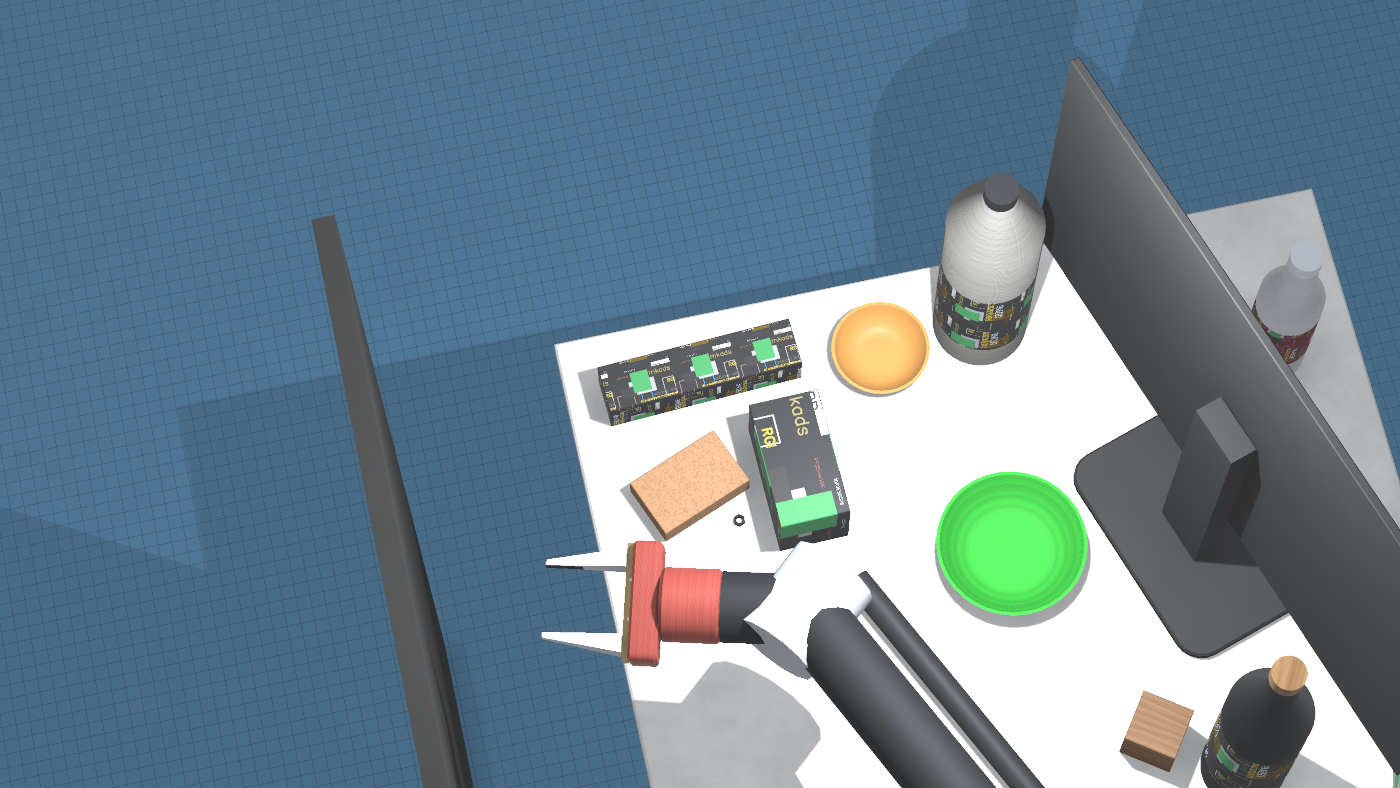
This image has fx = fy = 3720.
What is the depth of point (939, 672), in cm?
334.3
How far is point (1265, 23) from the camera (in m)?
4.586
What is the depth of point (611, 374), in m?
3.429
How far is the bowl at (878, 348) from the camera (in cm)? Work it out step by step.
True span: about 9.1 cm
Opposite edges: (831, 348), (929, 348)
Span in pixels = 929 - 831 = 98 px
Distance from the camera = focal length * true span / span in pixels = 3720 * 9.1 / 98 = 345.4 cm
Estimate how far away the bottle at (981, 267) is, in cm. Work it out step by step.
True span: about 8.6 cm
Opposite edges: (940, 262), (1036, 275)
Span in pixels = sqrt((1036 - 940)^2 + (275 - 262)^2) = 97 px
Distance from the camera = focal length * true span / span in pixels = 3720 * 8.6 / 97 = 329.8 cm
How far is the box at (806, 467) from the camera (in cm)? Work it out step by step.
True span: about 7.1 cm
Opposite edges: (761, 479), (836, 460)
Span in pixels = sqrt((836 - 761)^2 + (479 - 460)^2) = 77 px
Distance from the camera = focal length * true span / span in pixels = 3720 * 7.1 / 77 = 343.0 cm
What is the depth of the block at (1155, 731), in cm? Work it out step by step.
True span: about 5.8 cm
Opposite edges: (1144, 761), (1168, 701)
Span in pixels = sqrt((1168 - 1144)^2 + (761 - 701)^2) = 65 px
Distance from the camera = focal length * true span / span in pixels = 3720 * 5.8 / 65 = 331.9 cm
